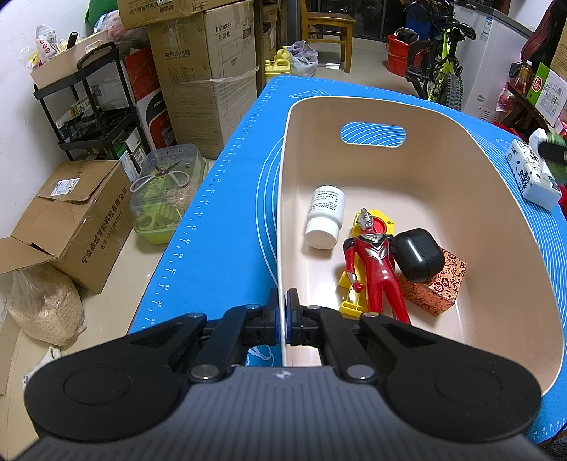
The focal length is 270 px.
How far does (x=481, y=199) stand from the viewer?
21.4 centimetres

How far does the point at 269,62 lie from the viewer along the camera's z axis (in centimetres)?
124.8

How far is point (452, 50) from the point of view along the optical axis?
68.6 centimetres

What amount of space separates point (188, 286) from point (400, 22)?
329.4cm

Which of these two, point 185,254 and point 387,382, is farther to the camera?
point 185,254

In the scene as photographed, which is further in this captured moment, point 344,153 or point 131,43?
point 131,43

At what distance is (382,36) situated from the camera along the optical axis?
228.9 centimetres

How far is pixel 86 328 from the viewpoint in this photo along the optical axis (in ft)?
2.085

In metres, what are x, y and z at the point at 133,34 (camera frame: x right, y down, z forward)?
(-0.549, -0.718, 0.646)

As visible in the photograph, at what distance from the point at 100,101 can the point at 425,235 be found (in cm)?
116.8

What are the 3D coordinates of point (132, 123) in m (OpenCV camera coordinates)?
(-0.591, -0.417, 0.847)

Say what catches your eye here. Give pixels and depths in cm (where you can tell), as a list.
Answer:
- tissue box (532, 174)
- black earbud case (418, 255): 20.6 cm
- small patterned red box (439, 287): 20.7 cm
- white pill bottle (324, 216): 26.1 cm
- beige plastic bin (284, 220)

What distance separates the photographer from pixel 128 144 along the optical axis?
2.766 ft

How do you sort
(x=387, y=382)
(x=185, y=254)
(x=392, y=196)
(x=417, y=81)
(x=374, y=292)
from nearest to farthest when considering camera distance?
(x=387, y=382), (x=374, y=292), (x=185, y=254), (x=392, y=196), (x=417, y=81)

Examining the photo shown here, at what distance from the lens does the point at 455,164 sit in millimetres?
253

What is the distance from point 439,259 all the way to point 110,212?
0.884 meters

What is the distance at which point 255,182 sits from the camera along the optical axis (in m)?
0.343

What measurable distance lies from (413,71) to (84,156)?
1387mm
